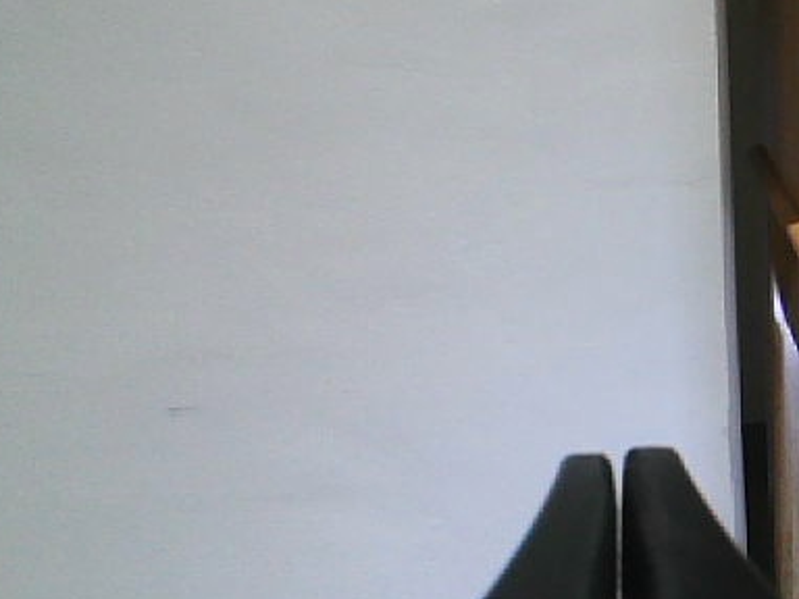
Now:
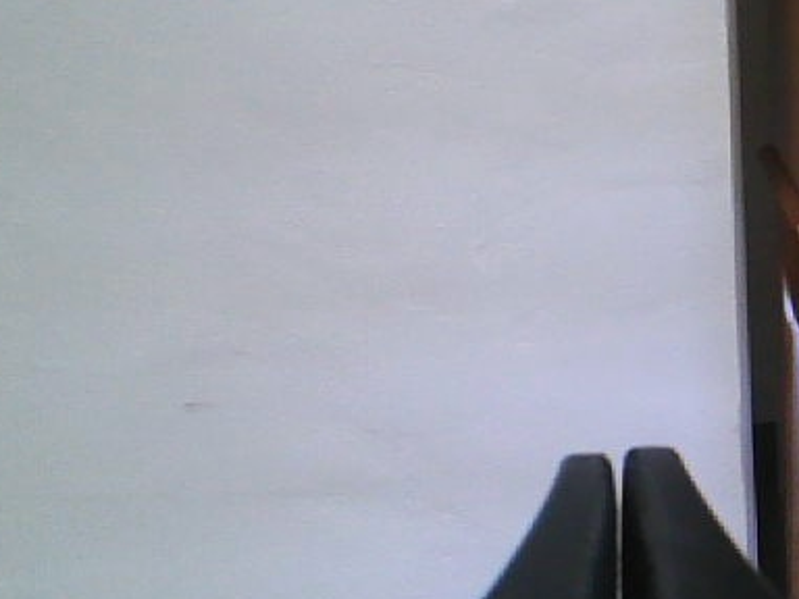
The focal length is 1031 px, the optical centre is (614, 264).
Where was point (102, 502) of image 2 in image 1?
[86, 506]
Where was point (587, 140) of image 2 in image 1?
[575, 140]
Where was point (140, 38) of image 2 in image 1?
[122, 37]
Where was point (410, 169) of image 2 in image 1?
[397, 169]
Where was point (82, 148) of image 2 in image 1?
[63, 149]
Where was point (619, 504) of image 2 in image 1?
on the gripper
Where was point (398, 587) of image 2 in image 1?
[385, 590]
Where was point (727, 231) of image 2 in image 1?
[716, 232]
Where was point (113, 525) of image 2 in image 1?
[97, 529]
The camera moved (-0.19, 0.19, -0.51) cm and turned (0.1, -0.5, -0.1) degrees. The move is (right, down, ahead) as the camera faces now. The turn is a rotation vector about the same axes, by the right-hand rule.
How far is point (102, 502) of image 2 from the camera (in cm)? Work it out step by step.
Match in image 1: (86, 506)
Lens distortion: small
Corrected for the turn = (86, 506) rotated by (-0.1, 0.5, 0.1) degrees = (97, 506)
Disparity in x = 97 - 102 = -5 px, too small to triangulate
Depth ≈ 88.8 cm
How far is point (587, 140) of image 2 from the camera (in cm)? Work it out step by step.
Match in image 1: (575, 140)
Lens distortion: small
Corrected for the turn = (575, 140) rotated by (-0.1, 0.5, 0.1) degrees = (584, 142)
Disparity in x = 584 - 587 = -3 px, too small to triangulate
Depth ≈ 77.0 cm
